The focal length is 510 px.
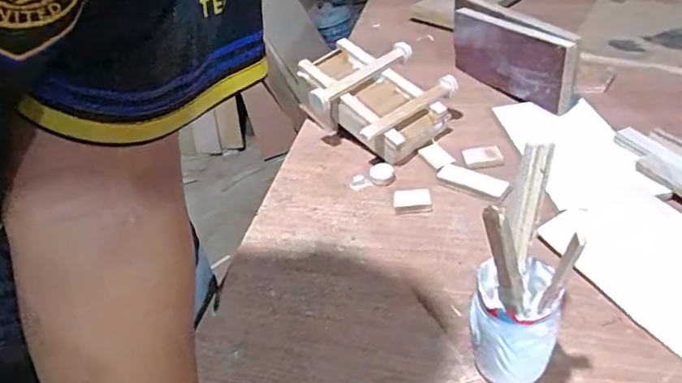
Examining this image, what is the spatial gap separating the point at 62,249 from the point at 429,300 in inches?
12.93

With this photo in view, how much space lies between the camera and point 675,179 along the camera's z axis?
0.55 m

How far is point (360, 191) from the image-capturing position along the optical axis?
613 mm

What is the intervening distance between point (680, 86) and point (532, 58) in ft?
0.67

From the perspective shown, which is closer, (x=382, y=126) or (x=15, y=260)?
(x=15, y=260)

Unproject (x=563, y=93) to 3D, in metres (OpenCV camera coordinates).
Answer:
(0.270, -0.119, 0.623)

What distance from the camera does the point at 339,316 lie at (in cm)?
49.0

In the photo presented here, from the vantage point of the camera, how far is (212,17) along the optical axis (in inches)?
9.80

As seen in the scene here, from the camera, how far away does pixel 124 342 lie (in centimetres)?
25.1

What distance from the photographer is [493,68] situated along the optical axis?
2.387ft

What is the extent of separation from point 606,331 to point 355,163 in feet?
1.11

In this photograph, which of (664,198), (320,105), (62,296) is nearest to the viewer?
(62,296)

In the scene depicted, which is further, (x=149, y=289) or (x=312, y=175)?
(x=312, y=175)

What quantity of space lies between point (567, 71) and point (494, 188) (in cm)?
17.6

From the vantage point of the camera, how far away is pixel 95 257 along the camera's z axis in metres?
0.25

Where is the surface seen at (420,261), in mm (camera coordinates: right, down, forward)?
(81, 72, 526)

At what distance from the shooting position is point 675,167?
21.85 inches

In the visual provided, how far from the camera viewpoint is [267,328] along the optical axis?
19.40 inches

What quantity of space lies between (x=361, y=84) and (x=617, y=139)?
1.038 feet

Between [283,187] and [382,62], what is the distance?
8.64 inches

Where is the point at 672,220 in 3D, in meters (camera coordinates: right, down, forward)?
(0.320, 0.028, 0.495)

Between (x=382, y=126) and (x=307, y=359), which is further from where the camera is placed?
(x=382, y=126)

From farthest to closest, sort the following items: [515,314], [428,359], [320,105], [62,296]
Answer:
[320,105]
[428,359]
[515,314]
[62,296]
